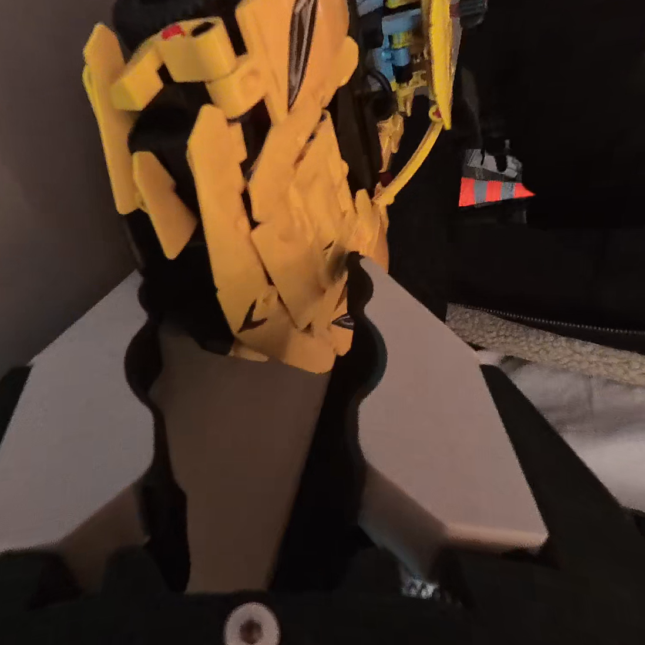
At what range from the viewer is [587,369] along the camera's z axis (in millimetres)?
351

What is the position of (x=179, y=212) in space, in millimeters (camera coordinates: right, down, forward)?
(-32, -24, 100)

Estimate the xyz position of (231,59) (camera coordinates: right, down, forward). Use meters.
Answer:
(-0.018, -0.049, 0.085)

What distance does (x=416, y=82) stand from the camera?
0.618 ft

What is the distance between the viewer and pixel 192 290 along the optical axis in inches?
4.69

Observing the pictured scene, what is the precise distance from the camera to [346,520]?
0.219 m

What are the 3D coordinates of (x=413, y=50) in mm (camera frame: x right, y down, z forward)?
(32, -102, 178)

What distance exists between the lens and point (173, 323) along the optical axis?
155 millimetres

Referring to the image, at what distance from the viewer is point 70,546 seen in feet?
0.194

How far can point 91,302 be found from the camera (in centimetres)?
12.5

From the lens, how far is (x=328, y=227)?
0.133 metres

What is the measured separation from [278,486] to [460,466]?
147mm

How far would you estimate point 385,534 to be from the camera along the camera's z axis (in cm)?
7.4
